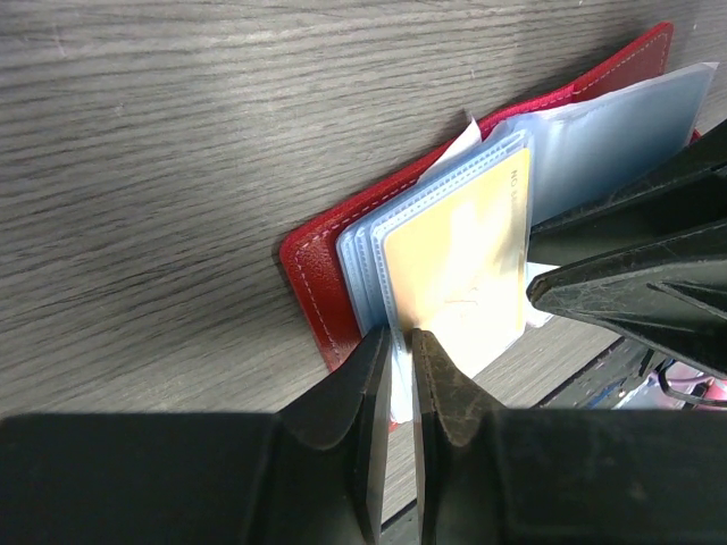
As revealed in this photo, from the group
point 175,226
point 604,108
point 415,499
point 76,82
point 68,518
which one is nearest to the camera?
point 68,518

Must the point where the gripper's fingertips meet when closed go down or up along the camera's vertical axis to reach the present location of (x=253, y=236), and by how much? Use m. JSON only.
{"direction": "up", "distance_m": 0.027}

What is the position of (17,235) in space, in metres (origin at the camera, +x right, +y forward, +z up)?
(-0.056, 0.085, 0.006)

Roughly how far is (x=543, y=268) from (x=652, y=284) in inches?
1.75

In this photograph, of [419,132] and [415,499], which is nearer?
[419,132]

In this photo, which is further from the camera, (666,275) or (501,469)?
(666,275)

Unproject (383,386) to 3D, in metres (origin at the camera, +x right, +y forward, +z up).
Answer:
(0.005, 0.121, -0.028)

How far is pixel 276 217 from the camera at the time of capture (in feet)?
0.371

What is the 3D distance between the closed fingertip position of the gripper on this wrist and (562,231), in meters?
0.068

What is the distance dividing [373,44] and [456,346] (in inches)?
4.01

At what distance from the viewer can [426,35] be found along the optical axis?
0.369ft

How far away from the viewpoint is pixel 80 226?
0.294 feet

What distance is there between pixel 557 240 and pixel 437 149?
62 millimetres

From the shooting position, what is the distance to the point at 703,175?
144mm

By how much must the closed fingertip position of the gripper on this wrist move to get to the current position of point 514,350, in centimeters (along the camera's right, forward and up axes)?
(6.4, 8.6, -1.9)

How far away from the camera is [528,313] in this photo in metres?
0.193

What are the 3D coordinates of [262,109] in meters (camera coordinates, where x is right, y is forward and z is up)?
(-0.019, 0.098, 0.032)

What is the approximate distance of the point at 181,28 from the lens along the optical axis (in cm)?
8.3

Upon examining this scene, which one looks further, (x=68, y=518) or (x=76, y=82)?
(x=76, y=82)

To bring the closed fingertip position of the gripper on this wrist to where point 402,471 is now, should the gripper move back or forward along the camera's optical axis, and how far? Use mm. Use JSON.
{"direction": "forward", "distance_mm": 76}

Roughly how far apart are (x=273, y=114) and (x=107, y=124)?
30mm

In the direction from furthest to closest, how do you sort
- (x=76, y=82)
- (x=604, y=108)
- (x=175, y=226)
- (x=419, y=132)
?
(x=604, y=108) > (x=419, y=132) > (x=175, y=226) > (x=76, y=82)

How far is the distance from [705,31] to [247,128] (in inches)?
8.13

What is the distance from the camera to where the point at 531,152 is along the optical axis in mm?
141

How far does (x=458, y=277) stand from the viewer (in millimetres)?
149

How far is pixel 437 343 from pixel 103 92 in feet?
0.284

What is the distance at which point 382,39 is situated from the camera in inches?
4.17
